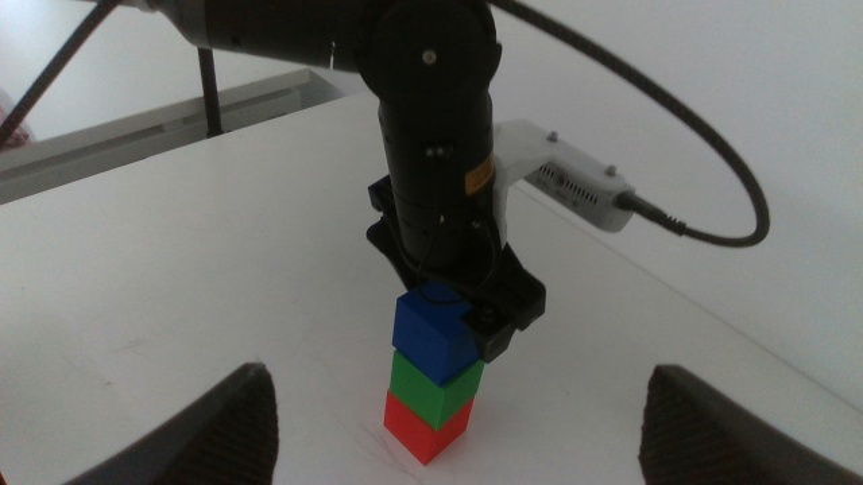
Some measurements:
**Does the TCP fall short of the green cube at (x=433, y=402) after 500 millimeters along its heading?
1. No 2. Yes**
1

